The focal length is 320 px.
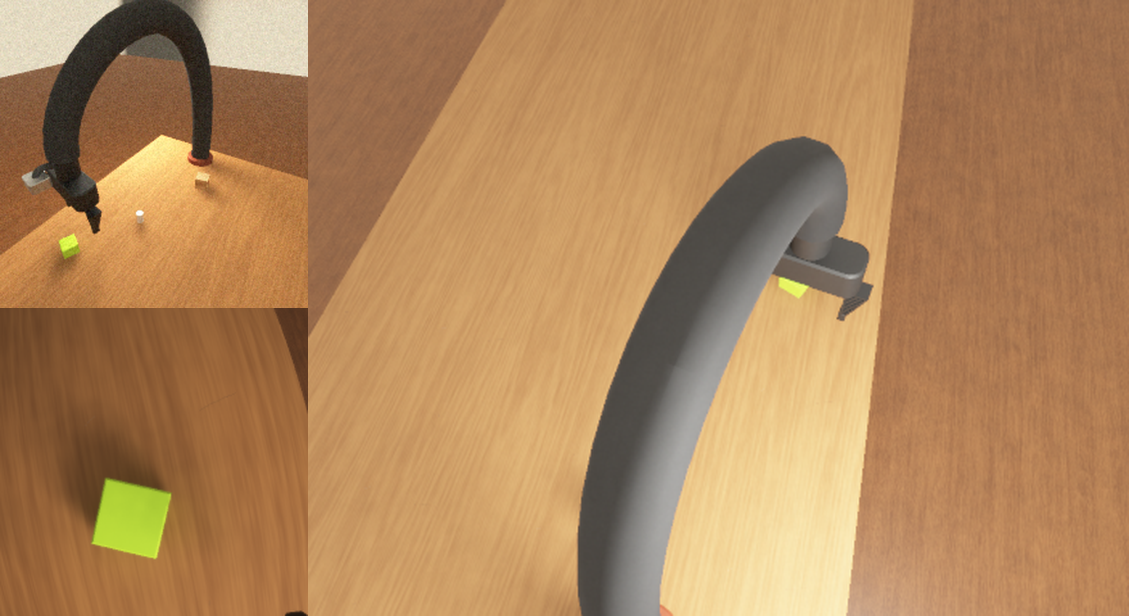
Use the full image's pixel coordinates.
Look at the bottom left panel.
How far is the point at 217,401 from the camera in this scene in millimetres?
199

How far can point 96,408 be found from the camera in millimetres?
198

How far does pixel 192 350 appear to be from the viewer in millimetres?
202

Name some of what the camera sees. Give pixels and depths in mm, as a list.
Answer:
- block [131, 517]: 165 mm

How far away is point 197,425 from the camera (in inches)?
7.76

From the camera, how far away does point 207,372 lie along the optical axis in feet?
0.658

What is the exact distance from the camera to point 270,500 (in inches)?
7.58
